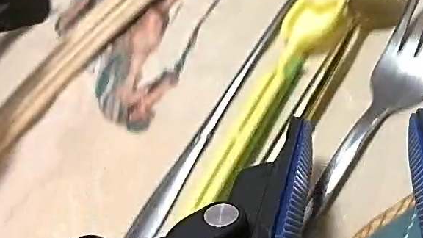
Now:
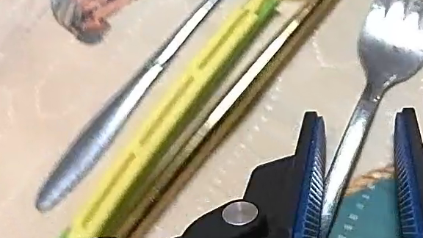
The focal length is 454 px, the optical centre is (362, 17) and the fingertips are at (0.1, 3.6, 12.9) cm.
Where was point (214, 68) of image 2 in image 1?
[252, 128]
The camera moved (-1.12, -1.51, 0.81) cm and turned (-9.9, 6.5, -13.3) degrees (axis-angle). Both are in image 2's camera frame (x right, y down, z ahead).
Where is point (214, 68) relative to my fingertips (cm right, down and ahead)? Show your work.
Same point in image 1: (252, 128)
Lens distortion: small
Corrected for the turn = (252, 128) rotated by (9.9, -6.5, 13.3) degrees = (185, 16)
Disparity in y = 16 − 68 = -52 px
Pixels from centre = 16 − 17 = -1 px
Depth = (focal length × move down − pixels from centre × move ahead) / disparity = (454 × (-1.51) − (-1) × 0.81) / (-52) = (-685.54 − (-0.81)) / (-52) = -684.73 / (-52) = 13.2 cm
Right of the camera ≈ -4.5 cm
Down from the camera ≈ 1.5 cm
From the fingertips = (right, down, depth) − fingertips = (-4.5, 1.5, 13.2) − (0.1, 3.6, 12.9) = (-4.6, -2.1, 0.3) cm
Would the fingertips close on that exact spot? no
